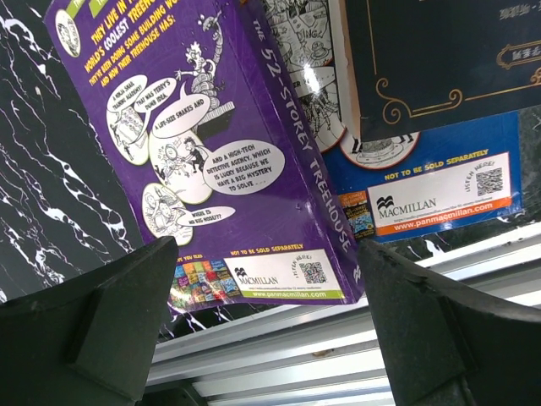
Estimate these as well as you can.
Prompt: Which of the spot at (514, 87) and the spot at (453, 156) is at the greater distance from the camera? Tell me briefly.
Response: The spot at (453, 156) is further.

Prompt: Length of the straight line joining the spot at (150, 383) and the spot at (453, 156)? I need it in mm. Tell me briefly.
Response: About 411 millimeters.

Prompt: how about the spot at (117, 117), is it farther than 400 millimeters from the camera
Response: No.

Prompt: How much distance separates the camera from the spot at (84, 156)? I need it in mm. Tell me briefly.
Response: 283 millimeters, roughly.

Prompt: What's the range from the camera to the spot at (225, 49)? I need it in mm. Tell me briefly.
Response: Close to 128 millimeters.

